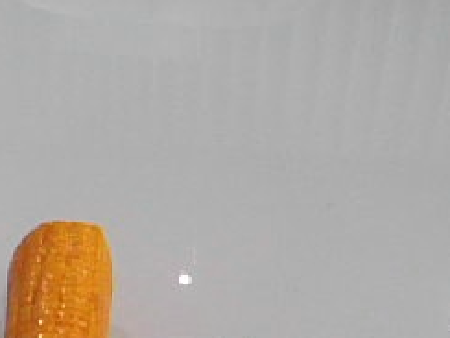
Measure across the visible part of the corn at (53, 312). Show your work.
True span ≈ 4.0 cm
Edge pixels: (8, 308), (111, 319)
Span in pixels = √((111 − 8)² + (319 − 308)²) = 104 px
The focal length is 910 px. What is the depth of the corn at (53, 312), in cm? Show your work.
Distance from the camera = focal length × true span ÷ span in pixels = 910 × 4.0 ÷ 104 = 35.0 cm
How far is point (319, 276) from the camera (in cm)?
43.3
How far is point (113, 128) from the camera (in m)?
0.57
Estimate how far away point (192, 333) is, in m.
0.39
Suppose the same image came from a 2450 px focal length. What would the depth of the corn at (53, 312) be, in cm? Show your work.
Distance from the camera = focal length × true span ÷ span in pixels = 2450 × 4.0 ÷ 104 = 94.2 cm
